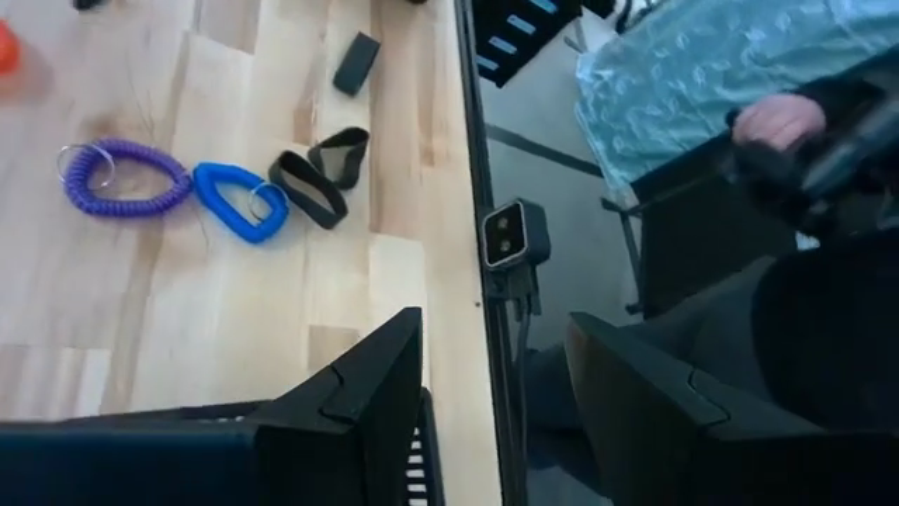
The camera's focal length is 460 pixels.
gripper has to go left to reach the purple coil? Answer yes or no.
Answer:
yes
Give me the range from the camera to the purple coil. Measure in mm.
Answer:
around 249 mm
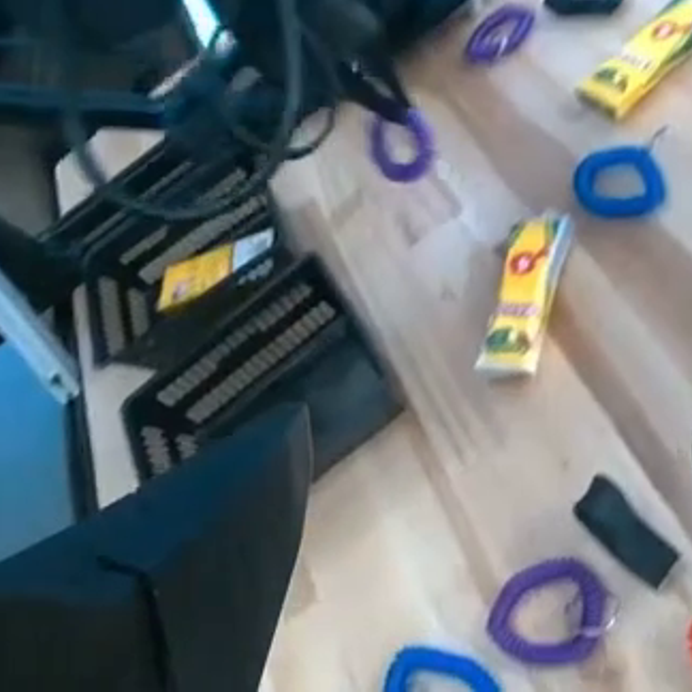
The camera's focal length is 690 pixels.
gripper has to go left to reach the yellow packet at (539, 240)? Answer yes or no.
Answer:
no
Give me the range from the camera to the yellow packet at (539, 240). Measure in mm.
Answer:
around 392 mm
